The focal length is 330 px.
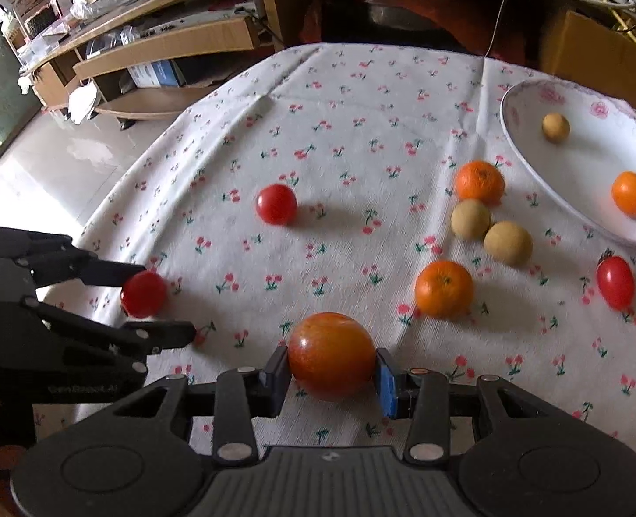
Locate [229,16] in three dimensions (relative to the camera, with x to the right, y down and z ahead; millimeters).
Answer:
(-140, -377, 390)

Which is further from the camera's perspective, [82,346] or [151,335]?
[151,335]

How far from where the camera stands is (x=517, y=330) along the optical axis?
15.3 centimetres

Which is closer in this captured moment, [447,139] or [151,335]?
[151,335]

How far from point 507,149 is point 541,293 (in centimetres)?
12.1

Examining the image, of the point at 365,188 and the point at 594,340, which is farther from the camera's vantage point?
the point at 365,188

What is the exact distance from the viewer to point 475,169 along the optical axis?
0.594 ft

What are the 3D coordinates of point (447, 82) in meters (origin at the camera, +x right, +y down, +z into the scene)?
(0.124, -0.175, 0.270)

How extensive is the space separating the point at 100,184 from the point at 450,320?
0.969 meters

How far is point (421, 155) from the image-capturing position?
22.8 centimetres

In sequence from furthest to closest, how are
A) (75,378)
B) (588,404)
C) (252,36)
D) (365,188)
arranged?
1. (252,36)
2. (365,188)
3. (588,404)
4. (75,378)

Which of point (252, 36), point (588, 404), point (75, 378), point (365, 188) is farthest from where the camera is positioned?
point (252, 36)

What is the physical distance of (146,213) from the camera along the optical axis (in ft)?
0.933

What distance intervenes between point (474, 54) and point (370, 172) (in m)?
0.311

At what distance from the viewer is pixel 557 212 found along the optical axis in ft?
0.589

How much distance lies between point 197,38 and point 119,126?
2.400ft

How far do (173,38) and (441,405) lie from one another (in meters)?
0.625

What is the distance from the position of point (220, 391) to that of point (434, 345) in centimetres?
12.0

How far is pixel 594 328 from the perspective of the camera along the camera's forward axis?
0.455 ft

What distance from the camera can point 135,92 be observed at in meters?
0.750

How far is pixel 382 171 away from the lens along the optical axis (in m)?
0.227

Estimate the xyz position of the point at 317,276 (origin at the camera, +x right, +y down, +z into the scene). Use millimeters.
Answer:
(0, 11, 196)

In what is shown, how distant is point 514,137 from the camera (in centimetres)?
18.8
